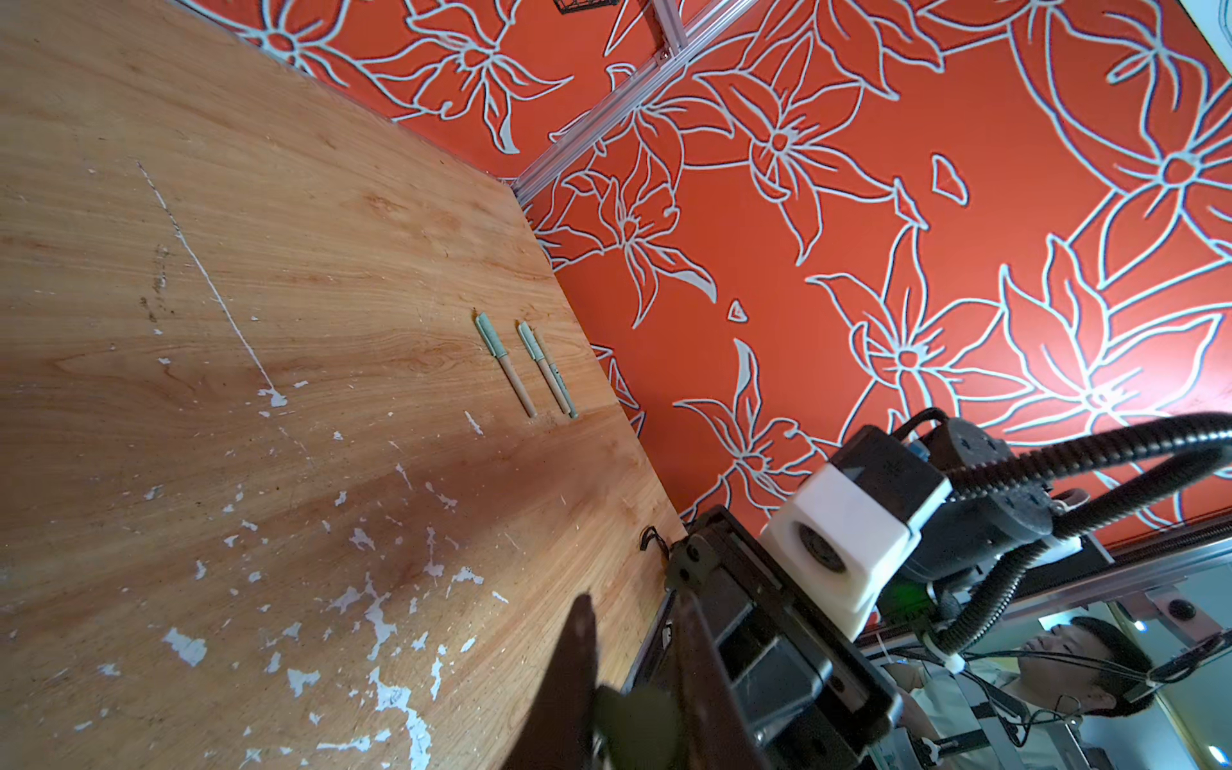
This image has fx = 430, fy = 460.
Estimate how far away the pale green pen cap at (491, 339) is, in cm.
51.2
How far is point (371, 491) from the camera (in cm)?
32.1
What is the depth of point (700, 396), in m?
0.83
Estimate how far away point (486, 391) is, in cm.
49.1
